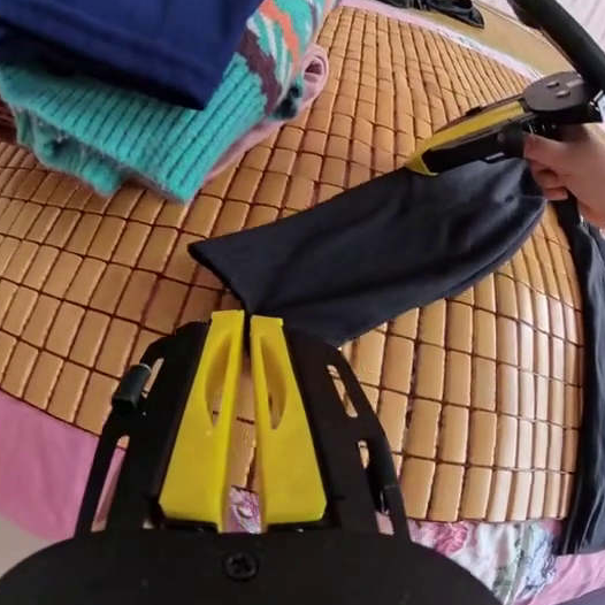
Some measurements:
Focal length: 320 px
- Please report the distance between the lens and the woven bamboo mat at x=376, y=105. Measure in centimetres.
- Roughly 34.2 centimetres.
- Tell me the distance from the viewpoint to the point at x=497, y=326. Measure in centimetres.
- Roughly 24.2 centimetres.
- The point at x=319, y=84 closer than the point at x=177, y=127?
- No.
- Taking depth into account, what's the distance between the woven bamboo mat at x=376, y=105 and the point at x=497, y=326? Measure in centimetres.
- Roughly 27.7 centimetres.
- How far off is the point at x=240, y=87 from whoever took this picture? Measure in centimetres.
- Roughly 16.4 centimetres.
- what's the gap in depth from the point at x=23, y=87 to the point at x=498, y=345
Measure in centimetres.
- Roughly 12.3 centimetres.
